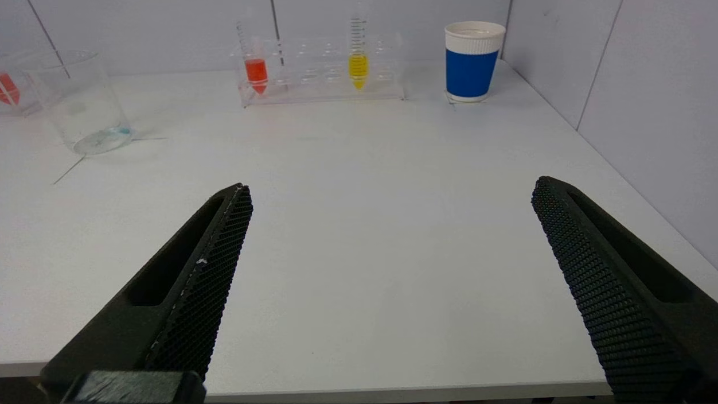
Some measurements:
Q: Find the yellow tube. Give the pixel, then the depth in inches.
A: (358,67), 20.5 inches
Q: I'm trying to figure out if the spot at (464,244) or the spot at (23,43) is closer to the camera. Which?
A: the spot at (464,244)
